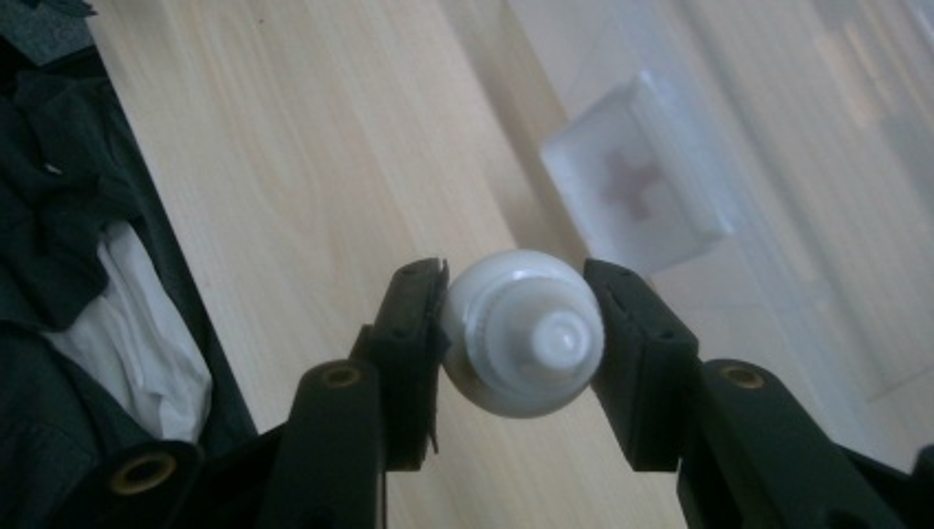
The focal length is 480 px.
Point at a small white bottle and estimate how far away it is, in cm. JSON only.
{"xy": [520, 314], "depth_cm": 8.0}
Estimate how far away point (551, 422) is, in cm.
24.2
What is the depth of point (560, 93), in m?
0.259
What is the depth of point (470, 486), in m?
0.238
